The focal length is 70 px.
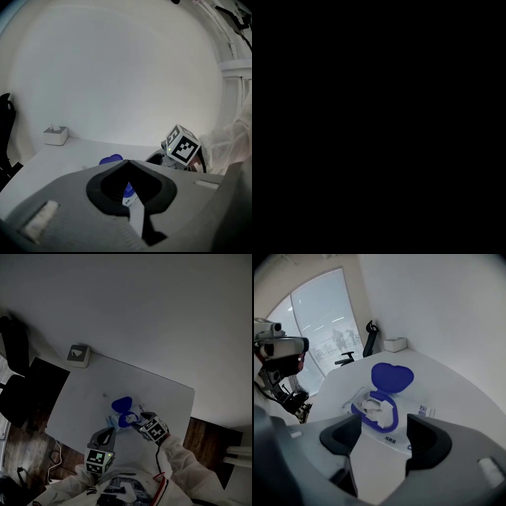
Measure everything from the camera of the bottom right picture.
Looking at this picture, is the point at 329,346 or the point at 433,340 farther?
the point at 329,346

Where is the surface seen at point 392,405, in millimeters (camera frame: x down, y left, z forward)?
(50, -23, 139)

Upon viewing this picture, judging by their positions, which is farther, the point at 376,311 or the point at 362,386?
the point at 376,311

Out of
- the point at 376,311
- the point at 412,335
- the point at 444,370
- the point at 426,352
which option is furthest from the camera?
the point at 376,311

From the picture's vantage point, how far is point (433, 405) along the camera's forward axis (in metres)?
0.151

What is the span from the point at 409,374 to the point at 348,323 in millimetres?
1458

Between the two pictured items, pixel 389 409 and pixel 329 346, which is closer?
pixel 389 409

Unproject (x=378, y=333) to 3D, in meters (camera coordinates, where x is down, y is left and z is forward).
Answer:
(-0.688, 0.031, 0.989)

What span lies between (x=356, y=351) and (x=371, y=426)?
1.453 metres

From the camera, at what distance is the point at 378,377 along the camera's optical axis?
0.182 meters

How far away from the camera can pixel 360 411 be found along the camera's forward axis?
5.89 inches

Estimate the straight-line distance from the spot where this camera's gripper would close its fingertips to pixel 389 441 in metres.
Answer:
0.054

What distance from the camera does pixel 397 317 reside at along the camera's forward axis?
41.4 cm

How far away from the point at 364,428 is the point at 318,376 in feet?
6.137

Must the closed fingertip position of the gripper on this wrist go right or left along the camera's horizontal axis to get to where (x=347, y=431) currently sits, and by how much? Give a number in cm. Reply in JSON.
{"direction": "left", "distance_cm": 3.0}

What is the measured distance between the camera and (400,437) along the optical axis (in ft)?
0.341

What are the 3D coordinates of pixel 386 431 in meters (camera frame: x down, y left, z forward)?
(0.090, -0.011, 0.113)

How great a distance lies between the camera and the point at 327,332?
1.049 m

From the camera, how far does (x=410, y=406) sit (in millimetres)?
137

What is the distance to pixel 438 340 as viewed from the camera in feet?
0.740

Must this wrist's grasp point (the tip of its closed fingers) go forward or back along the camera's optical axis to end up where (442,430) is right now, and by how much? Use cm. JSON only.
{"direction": "back", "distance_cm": 7.0}

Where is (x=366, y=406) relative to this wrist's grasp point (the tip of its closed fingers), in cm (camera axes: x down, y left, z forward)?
(0.7, 2.9, 4.7)

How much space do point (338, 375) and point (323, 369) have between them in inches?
54.86

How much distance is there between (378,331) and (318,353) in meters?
1.226

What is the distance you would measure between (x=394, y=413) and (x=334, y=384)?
319 mm

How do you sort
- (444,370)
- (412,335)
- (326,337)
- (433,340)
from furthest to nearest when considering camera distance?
1. (326,337)
2. (412,335)
3. (433,340)
4. (444,370)

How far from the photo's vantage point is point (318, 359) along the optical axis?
4.070 feet
